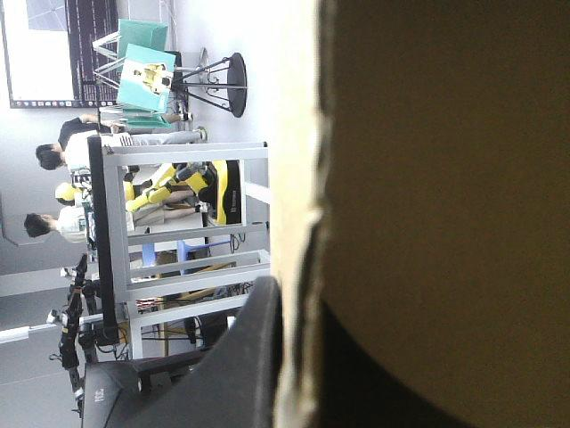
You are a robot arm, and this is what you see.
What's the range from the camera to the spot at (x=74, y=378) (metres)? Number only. 1.91
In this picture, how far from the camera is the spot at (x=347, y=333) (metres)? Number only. 0.09
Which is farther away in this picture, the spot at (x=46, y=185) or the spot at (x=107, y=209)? spot at (x=46, y=185)
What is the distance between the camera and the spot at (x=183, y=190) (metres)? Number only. 3.56
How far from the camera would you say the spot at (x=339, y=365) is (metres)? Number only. 0.07
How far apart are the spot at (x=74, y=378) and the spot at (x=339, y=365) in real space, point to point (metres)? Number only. 2.18
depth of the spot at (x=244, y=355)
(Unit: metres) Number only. 0.08
